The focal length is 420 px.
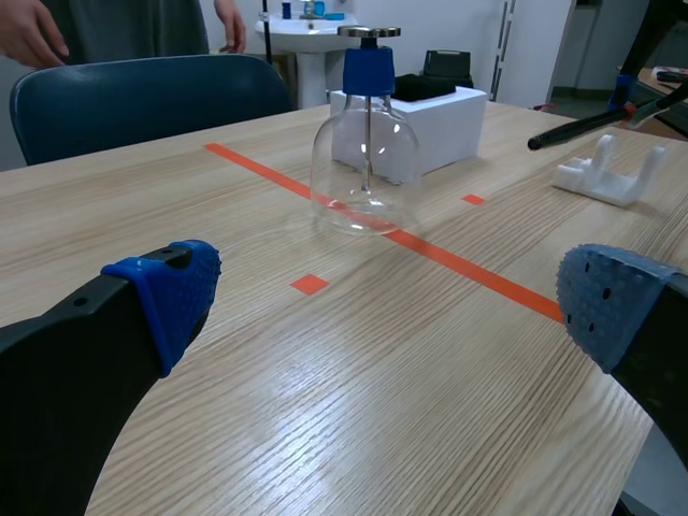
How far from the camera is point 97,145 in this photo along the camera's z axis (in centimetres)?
57.7

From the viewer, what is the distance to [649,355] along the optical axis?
0.262 feet

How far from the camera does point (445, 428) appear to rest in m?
0.204

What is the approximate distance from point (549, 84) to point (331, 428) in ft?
10.306

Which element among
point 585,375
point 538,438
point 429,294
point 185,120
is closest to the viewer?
point 538,438

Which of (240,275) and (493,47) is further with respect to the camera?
(493,47)

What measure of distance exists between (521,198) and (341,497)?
1.167ft

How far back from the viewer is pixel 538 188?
0.455 meters

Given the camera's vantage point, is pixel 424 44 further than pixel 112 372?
Yes

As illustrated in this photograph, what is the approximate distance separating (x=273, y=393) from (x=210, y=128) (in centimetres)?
56.6

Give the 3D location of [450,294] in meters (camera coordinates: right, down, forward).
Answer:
(0.072, 0.020, 0.294)

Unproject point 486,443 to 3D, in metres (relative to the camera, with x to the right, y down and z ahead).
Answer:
(0.065, 0.084, 0.198)

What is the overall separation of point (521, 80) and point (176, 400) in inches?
125.90

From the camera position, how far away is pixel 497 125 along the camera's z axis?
2.189 ft

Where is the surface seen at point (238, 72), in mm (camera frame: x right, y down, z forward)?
(-185, -327, 710)

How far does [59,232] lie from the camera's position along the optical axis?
349 mm

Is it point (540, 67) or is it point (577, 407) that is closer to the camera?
point (577, 407)

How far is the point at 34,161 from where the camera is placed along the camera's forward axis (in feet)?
1.780

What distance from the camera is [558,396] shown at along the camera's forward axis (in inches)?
8.71

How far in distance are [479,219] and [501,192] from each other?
76mm

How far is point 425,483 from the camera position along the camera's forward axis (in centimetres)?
18.1

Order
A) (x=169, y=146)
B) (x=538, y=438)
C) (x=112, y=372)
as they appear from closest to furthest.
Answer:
(x=112, y=372)
(x=538, y=438)
(x=169, y=146)

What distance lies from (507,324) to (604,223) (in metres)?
0.200
